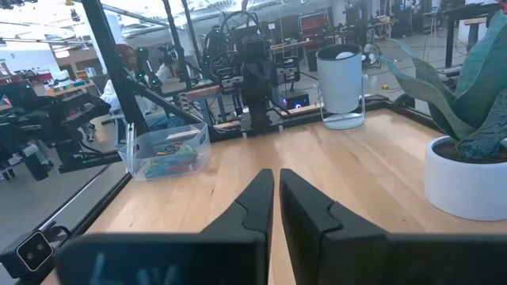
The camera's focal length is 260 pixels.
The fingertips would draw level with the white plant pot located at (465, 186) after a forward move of 6.5in.
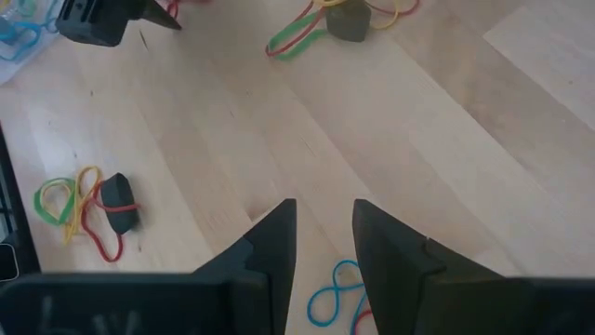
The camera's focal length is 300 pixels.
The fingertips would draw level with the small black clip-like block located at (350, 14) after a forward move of 7.0in.
